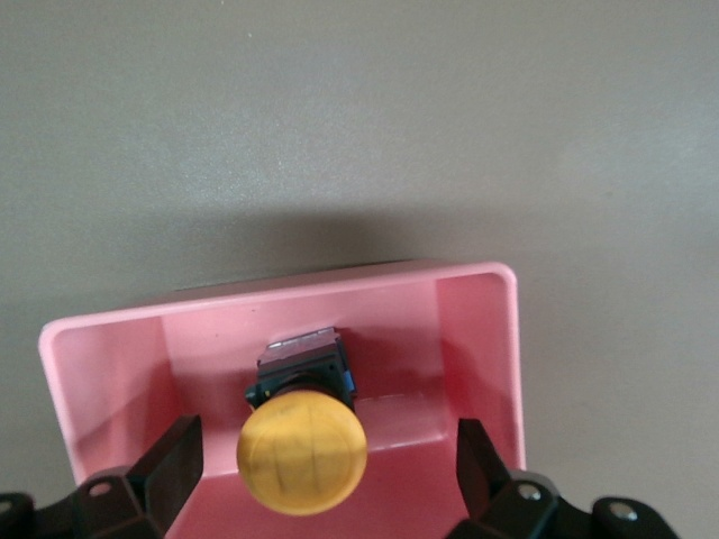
The spot at (x=670, y=35) nearer to the lens than the yellow-capped push-button at (x=301, y=453)? Reply YES or NO. Answer: NO
Tell me which of the spot at (x=90, y=171) and the spot at (x=702, y=202) sits nearer to the lens. Answer: the spot at (x=90, y=171)
Could you tell me how far apart the spot at (x=544, y=161) and the yellow-capped push-button at (x=301, y=453) really are? Answer in mm. Answer: 168 millimeters
What is the distance between the camera and the spot at (x=544, y=161)? Answer in mm. Answer: 205 millimeters
What's the z-distance of the spot at (x=24, y=273) from the camera? Answer in mm. Answer: 186 millimeters
